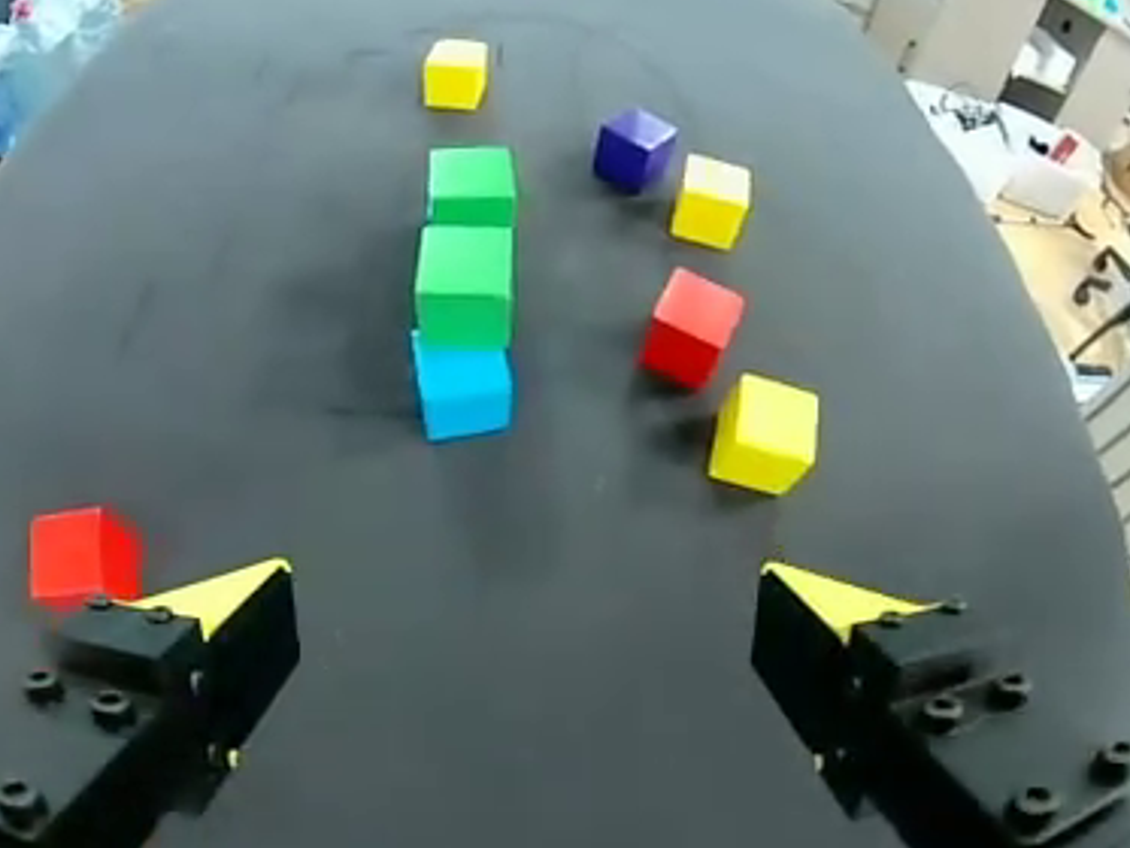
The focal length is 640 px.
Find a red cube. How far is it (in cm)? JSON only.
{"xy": [698, 313], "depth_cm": 23.8}
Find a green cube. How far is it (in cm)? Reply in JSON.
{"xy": [465, 280], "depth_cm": 20.1}
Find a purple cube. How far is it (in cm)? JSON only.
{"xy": [637, 143], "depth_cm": 29.9}
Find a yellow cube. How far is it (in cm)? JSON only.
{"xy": [767, 425], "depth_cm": 21.1}
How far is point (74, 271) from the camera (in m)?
0.268
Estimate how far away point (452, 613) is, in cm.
19.5
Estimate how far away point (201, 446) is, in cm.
22.2
